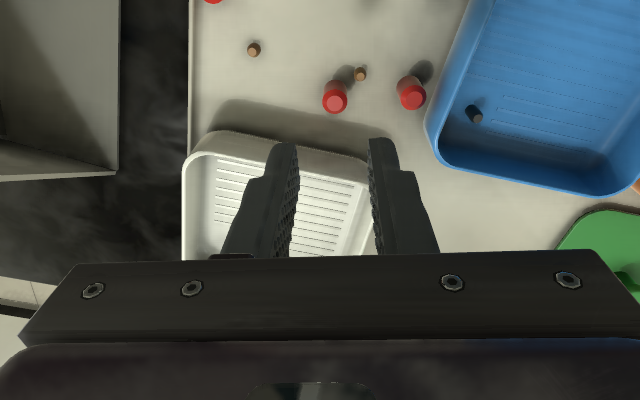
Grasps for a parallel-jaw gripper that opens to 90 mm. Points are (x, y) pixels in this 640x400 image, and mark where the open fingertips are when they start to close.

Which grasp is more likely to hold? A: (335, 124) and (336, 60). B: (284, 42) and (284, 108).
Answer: A

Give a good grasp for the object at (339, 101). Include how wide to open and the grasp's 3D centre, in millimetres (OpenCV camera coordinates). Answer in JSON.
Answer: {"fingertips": [[307, 92], [363, 95]], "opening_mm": 37, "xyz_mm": [10, -71, 248]}

